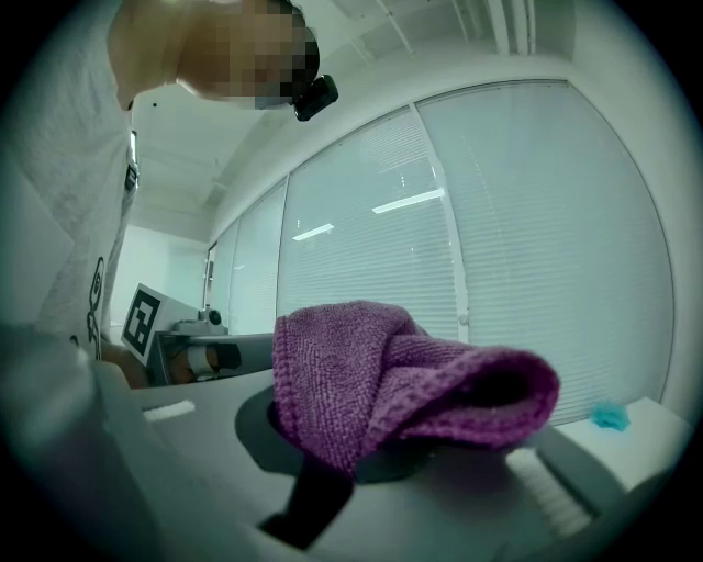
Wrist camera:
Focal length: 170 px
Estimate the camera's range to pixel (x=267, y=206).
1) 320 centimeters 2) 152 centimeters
2) 152 centimeters

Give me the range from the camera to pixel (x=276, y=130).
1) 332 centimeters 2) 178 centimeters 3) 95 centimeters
2) 178 centimeters

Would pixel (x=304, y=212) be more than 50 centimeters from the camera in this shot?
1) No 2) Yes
2) Yes

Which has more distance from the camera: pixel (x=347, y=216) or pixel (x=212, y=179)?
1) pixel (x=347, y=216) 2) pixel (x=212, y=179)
2) pixel (x=212, y=179)

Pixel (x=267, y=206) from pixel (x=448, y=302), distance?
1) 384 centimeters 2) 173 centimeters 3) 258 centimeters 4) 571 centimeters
2) 173 centimeters

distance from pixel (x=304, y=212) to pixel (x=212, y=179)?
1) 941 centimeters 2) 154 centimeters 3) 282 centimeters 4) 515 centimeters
3) 282 centimeters

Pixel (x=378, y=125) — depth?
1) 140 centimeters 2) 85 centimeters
2) 85 centimeters

